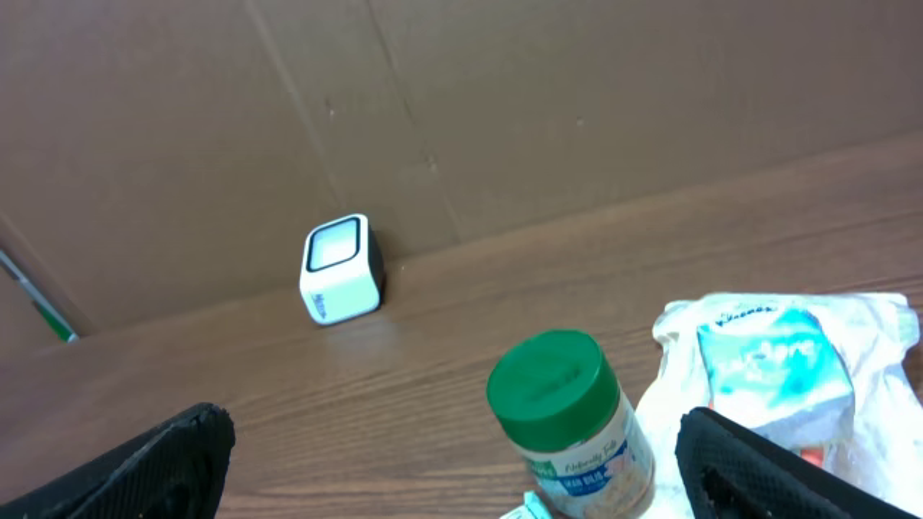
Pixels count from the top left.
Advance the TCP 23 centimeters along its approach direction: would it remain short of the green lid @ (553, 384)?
no

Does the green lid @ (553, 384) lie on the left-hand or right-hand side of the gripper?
right

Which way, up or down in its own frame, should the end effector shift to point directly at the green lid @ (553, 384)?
down

